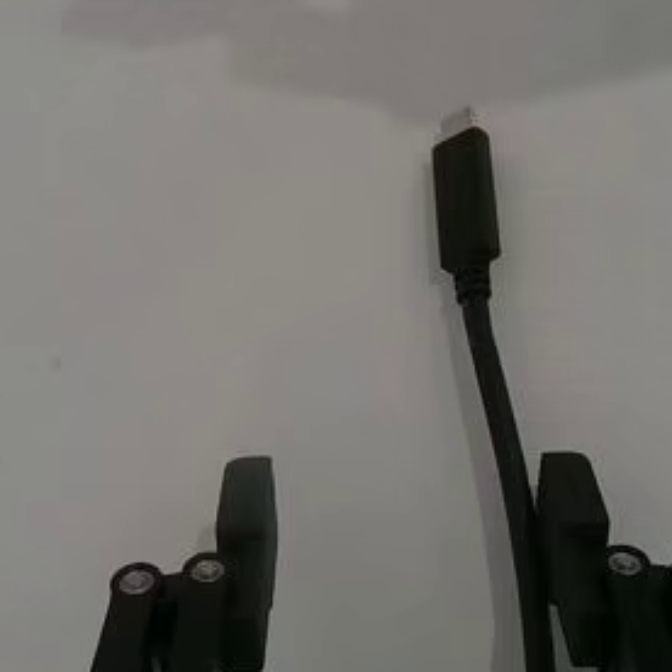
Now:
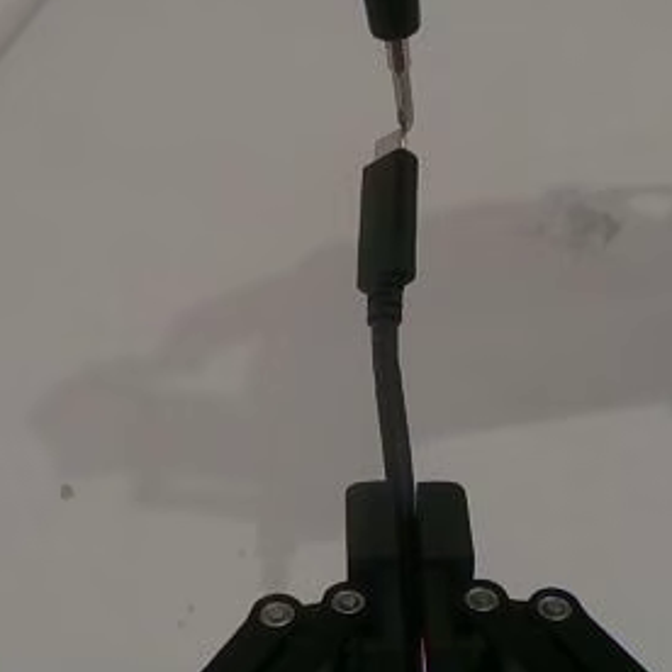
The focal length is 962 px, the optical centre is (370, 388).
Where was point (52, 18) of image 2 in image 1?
out of view
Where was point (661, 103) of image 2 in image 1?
out of view
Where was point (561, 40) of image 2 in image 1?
out of view
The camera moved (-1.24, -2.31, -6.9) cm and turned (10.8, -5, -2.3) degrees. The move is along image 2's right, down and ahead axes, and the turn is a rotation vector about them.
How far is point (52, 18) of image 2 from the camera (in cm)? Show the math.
Same point in image 1: out of view, so can't triangulate
Depth ~ 47.7 cm
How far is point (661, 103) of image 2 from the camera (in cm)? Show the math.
Same point in image 1: out of view, so can't triangulate
Depth ~ 31.8 cm
